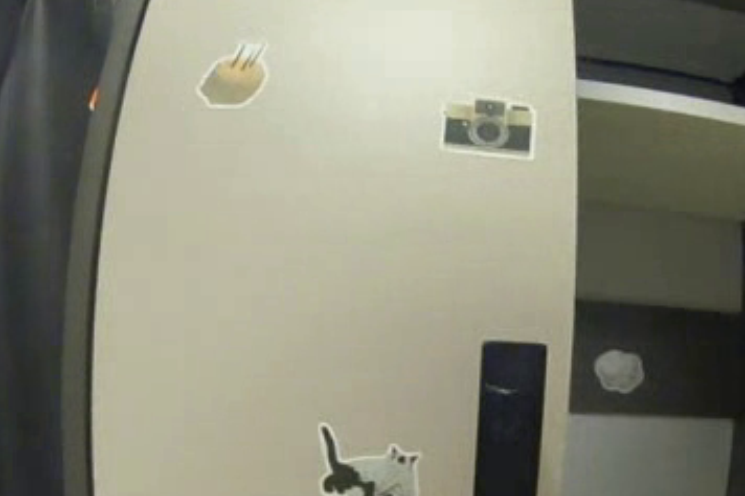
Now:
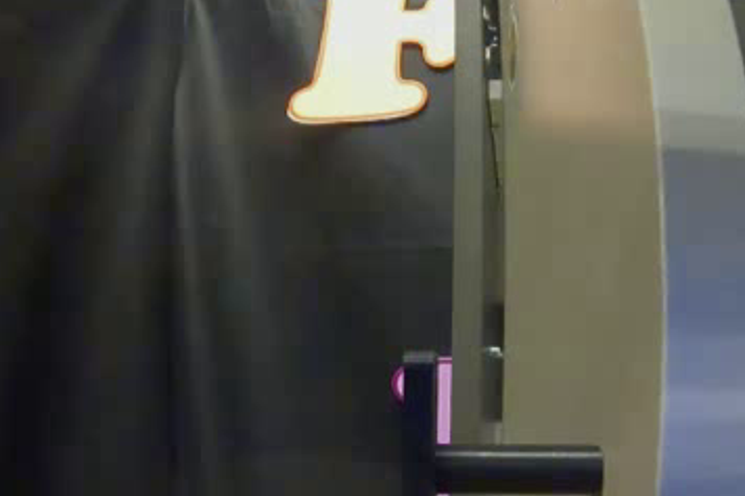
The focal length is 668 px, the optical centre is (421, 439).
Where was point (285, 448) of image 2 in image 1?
hidden
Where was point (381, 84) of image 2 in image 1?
hidden
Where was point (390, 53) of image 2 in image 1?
hidden
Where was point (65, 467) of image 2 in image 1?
out of view
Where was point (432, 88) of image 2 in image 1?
hidden
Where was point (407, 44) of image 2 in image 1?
hidden
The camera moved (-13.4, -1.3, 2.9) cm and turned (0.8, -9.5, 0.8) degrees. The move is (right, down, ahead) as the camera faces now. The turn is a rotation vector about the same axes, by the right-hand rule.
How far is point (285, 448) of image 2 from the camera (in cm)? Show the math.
In image 1: hidden, so can't triangulate
Estimated depth ≈ 72.3 cm
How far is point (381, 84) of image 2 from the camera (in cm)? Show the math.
In image 1: hidden, so can't triangulate
Estimated depth ≈ 67.2 cm
